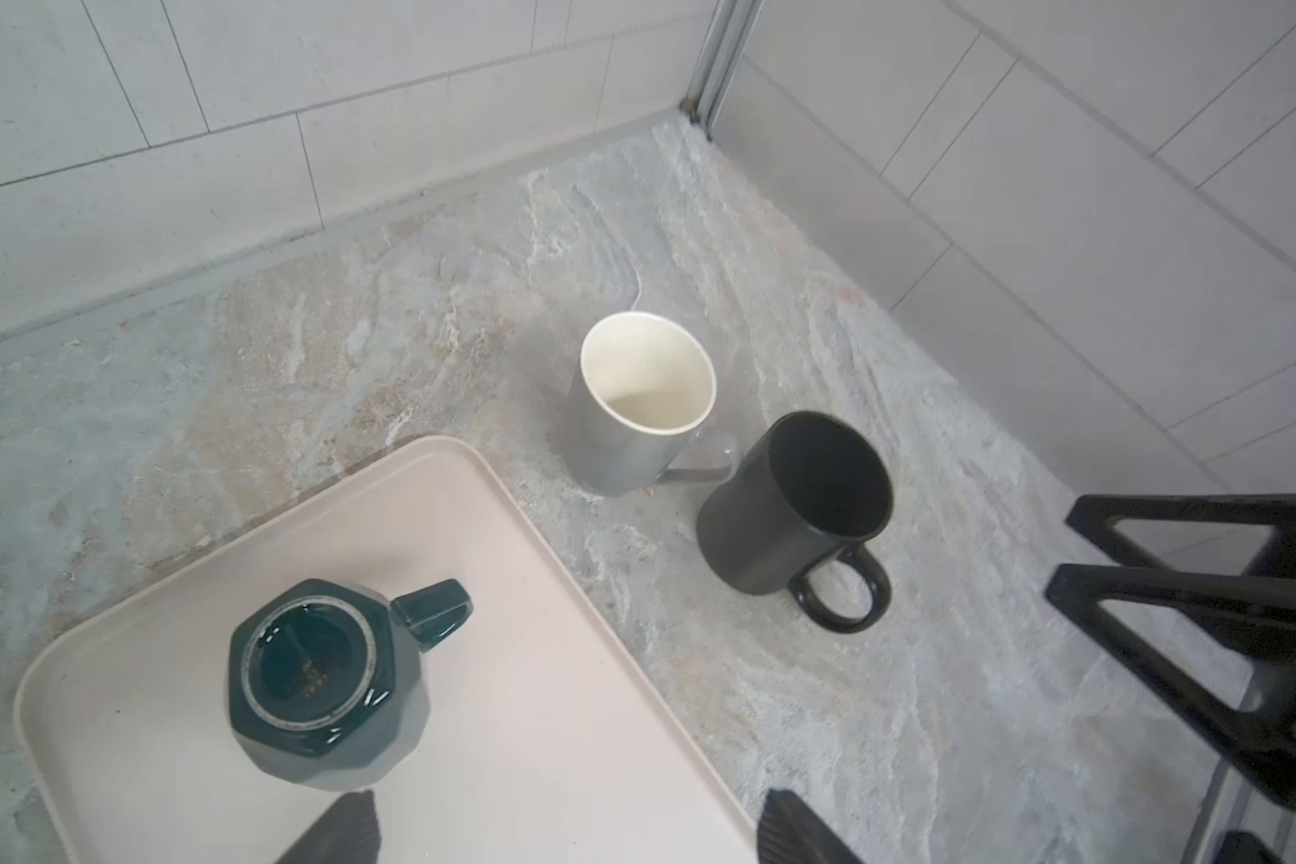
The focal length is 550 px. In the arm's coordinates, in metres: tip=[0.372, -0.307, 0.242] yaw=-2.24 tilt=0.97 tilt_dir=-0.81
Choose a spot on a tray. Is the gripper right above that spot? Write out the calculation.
Tray: pixel (531, 831)
Spot straight below the gripper: (491, 810)
Gap right in the image ≈ 0.022 m
Gap up in the image ≈ -0.009 m
Image right, in the arm's axes = (cos(yaw), sin(yaw)) = (cos(-2.24), sin(-2.24)) = (-0.620, -0.784)
Image up, in the arm's axes = (-sin(yaw), cos(yaw)) = (0.784, -0.620)
Move = gap right * image right + gap up * image up = 0.022 * (-0.620, -0.784) + (-0.009) * (0.784, -0.620) = (-0.021, -0.012) m
New position = tip + move = (0.372, -0.307) + (-0.021, -0.012) = (0.351, -0.319) m
Distance to move = sqrt((-0.021)^2 + (-0.012)^2) = 0.024 m
Lined up (within 0.02 m)? 0.024 >= 0.02, so no
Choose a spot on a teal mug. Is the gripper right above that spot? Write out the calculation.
Teal mug: pixel (318, 679)
Spot straight below the gripper: (491, 810)
Gap right in the image ≈ -0.071 m
Gap up in the image ≈ 0.040 m
Image right, in the arm's axes = (cos(yaw), sin(yaw)) = (cos(-2.24), sin(-2.24)) = (-0.620, -0.784)
Image up, in the arm's axes = (-sin(yaw), cos(yaw)) = (0.784, -0.620)
Move = gap right * image right + gap up * image up = -0.071 * (-0.620, -0.784) + 0.040 * (0.784, -0.620) = (0.075, 0.031) m
New position = tip + move = (0.372, -0.307) + (0.075, 0.031) = (0.447, -0.276) m
Distance to move = sqrt(0.075^2 + 0.031^2) = 0.081 m
Lined up (within 0.02 m)? 0.081 >= 0.02, so no
